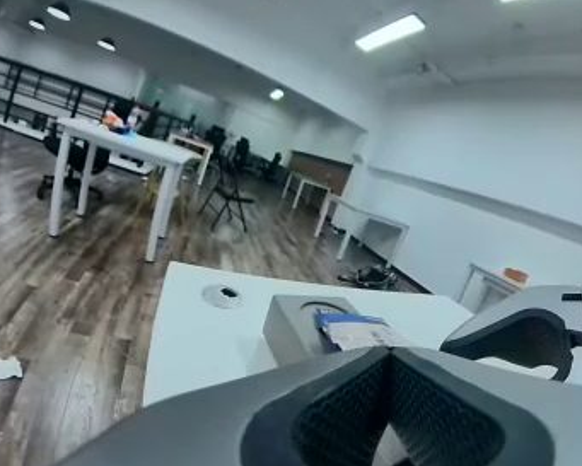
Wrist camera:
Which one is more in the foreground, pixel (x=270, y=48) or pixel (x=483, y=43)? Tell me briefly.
Pixel (x=483, y=43) is closest.
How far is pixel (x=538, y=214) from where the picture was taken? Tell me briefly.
It's roughly 5.7 ft from the lens.
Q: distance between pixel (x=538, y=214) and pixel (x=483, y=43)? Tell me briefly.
It's about 7.3 ft.
